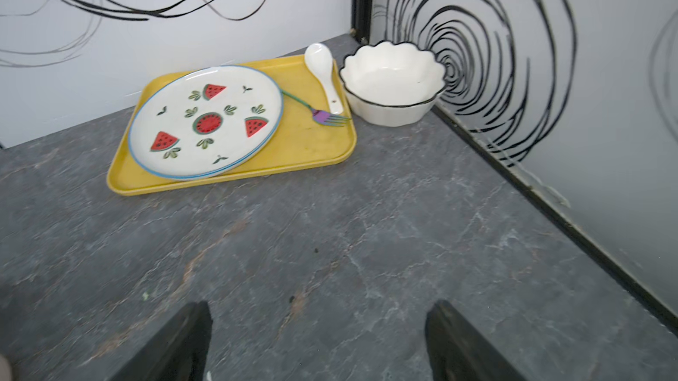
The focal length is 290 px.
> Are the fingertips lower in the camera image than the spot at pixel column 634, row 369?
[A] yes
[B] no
B
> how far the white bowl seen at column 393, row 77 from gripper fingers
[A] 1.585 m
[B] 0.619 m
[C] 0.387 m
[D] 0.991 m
C
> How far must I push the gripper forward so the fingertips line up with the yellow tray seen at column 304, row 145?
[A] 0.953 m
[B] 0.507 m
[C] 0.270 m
C
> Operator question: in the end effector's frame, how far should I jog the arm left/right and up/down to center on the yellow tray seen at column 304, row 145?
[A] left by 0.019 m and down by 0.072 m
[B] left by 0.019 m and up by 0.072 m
A
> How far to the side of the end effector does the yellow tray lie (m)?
Left by 0.019 m
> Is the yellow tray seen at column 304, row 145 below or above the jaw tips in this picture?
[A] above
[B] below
A
